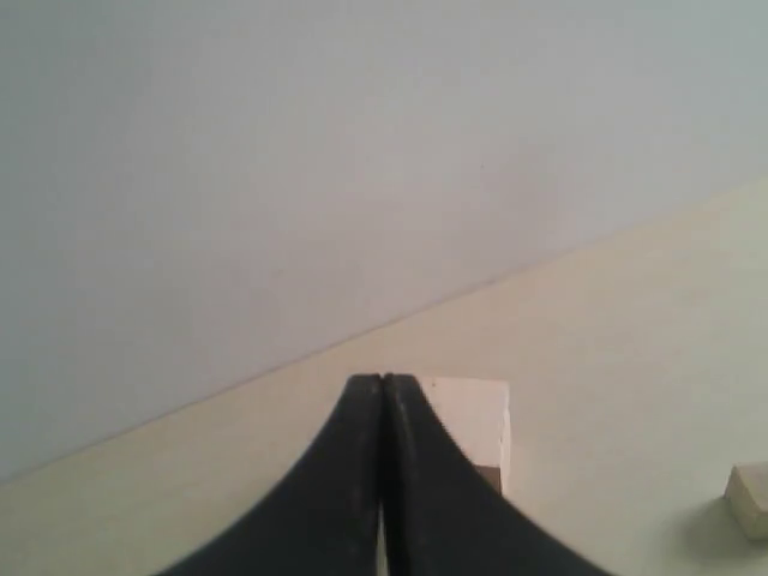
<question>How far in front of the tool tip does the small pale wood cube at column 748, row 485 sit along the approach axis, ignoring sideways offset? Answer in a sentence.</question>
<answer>The forward offset of the small pale wood cube at column 748, row 485 from the gripper's fingertips along the gripper's pointing direction is 239 mm.</answer>
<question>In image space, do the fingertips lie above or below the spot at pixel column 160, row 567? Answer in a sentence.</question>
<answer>In the 2D image, the fingertips are above the spot at pixel column 160, row 567.</answer>
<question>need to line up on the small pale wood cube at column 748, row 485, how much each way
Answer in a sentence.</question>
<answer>Pointing the fingers straight at the small pale wood cube at column 748, row 485 calls for a shift of 257 mm to the right and 225 mm down.</answer>
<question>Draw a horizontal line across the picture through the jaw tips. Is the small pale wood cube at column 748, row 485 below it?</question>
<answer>Yes.</answer>
